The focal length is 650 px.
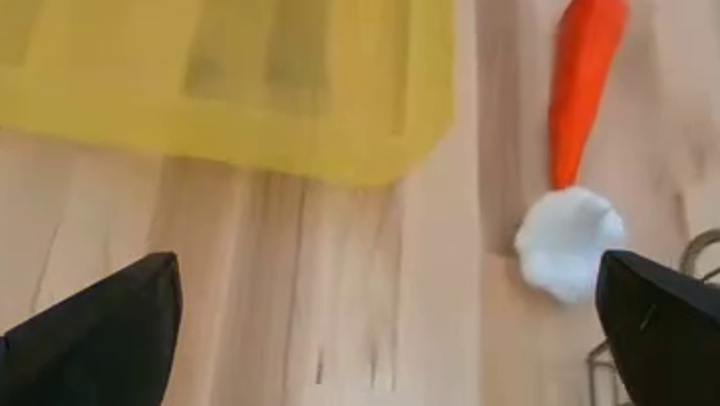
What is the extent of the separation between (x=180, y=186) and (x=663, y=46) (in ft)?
1.123

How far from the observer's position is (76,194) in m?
0.323

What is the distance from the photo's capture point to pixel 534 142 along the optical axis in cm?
39.7

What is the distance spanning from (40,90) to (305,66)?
151mm

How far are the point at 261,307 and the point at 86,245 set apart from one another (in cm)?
9.2

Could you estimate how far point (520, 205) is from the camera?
37.6 centimetres

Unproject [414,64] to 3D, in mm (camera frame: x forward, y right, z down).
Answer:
(398, 33, -86)

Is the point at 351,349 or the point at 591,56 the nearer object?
the point at 351,349

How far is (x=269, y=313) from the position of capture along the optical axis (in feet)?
1.054

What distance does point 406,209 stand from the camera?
360 mm

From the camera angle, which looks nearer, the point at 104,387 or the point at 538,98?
the point at 104,387

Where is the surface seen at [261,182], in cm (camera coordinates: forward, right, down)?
(34.8, -5.3, -1.2)

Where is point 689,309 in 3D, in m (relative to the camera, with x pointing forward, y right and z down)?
(0.086, 0.043, 0.014)

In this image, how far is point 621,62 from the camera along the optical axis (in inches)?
17.28

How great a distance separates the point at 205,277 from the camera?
321 mm

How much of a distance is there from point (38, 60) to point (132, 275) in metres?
0.303

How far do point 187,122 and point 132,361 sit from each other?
23.5 cm

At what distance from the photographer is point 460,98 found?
0.399 meters

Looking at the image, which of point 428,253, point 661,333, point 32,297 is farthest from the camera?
point 428,253

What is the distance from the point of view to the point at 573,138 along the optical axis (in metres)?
0.385

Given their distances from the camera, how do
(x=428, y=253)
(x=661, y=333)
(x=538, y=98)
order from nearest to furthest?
(x=661, y=333), (x=428, y=253), (x=538, y=98)

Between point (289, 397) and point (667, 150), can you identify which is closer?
point (289, 397)

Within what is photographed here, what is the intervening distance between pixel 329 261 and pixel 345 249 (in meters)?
0.011
